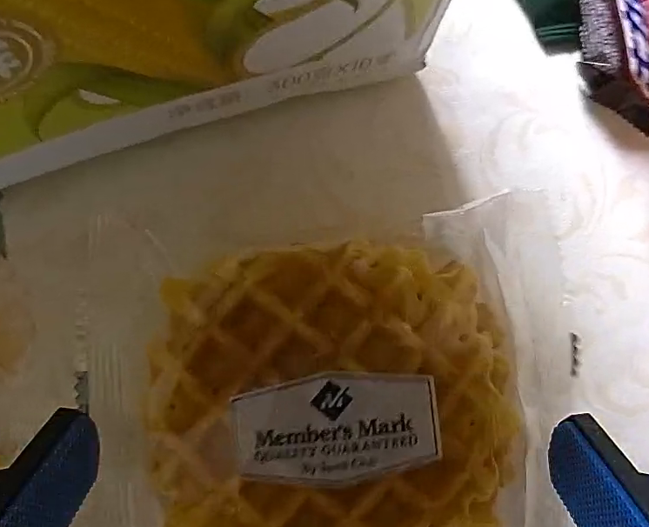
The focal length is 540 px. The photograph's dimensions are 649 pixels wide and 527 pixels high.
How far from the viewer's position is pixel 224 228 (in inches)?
6.28

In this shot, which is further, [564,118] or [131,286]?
[564,118]

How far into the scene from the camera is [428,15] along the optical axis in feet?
0.466

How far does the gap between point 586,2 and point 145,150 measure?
17.8 cm

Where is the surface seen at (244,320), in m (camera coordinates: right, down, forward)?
(-0.019, 0.013, 0.125)

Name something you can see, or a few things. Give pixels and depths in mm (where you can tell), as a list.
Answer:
- dark candy bar (613,26): 173 mm
- clear-wrapped waffle (335,417)
- floral table (587,217): 178 mm

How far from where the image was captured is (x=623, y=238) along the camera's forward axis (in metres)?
0.177

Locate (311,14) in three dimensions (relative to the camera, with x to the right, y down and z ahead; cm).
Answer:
(-0.3, -6.1, 12.1)

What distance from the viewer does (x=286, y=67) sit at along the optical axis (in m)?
0.143

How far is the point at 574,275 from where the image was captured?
0.559ft

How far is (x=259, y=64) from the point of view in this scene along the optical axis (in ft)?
0.444

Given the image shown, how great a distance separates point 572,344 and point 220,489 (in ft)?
0.391

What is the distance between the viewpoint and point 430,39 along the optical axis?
0.159 metres

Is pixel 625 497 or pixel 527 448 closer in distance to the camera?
pixel 625 497

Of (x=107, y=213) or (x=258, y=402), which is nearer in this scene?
(x=258, y=402)

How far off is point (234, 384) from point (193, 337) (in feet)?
0.051

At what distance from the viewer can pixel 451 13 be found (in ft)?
0.646

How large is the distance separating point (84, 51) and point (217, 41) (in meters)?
0.032
